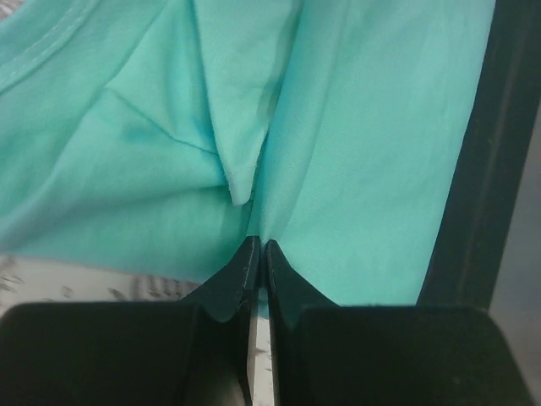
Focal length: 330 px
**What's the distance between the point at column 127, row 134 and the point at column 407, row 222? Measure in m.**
0.147 m.

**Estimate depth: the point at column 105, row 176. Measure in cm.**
12.7 cm.

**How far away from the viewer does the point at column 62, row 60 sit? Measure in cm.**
11.8 cm.

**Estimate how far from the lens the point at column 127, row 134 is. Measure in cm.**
13.2 cm.

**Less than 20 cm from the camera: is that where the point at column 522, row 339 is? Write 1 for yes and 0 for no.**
0

